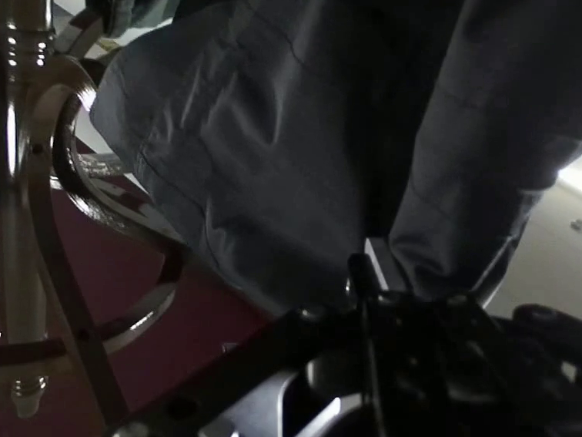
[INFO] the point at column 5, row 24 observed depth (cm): 33.9
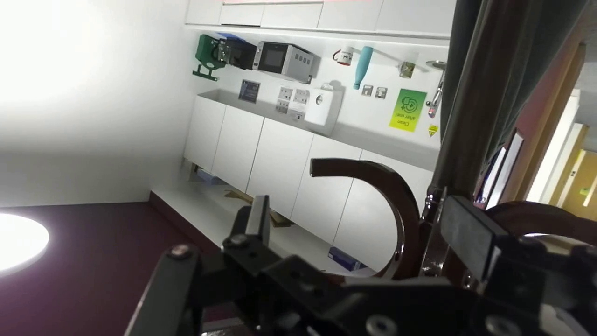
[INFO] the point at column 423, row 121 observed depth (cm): 223.0
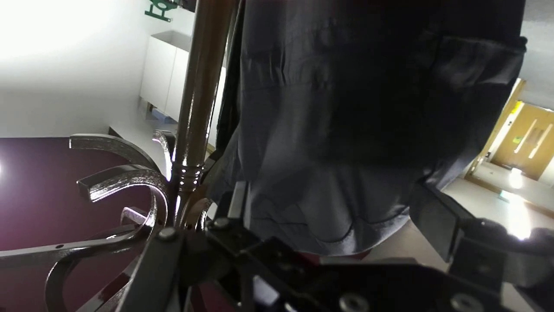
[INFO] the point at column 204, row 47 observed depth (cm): 33.3
